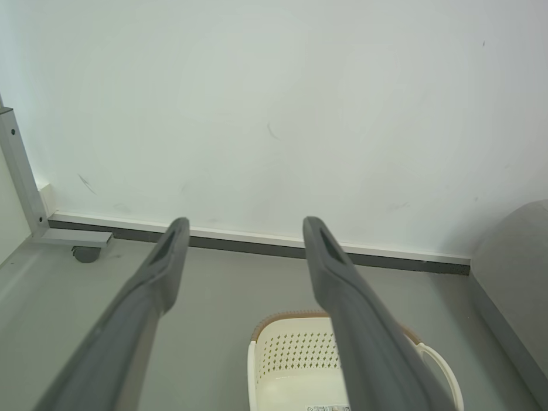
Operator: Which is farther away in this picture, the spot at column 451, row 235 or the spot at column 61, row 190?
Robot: the spot at column 451, row 235
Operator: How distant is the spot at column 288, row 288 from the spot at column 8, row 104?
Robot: 768 mm
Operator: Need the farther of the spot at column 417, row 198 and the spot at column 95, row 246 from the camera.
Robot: the spot at column 417, row 198
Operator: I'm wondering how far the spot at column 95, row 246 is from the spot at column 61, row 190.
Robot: 180 mm
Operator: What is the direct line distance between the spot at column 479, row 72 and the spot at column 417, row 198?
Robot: 288 mm
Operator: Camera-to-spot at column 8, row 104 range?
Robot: 560 mm
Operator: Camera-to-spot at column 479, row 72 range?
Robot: 607 mm
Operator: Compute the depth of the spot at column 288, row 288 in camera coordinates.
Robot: 706 mm
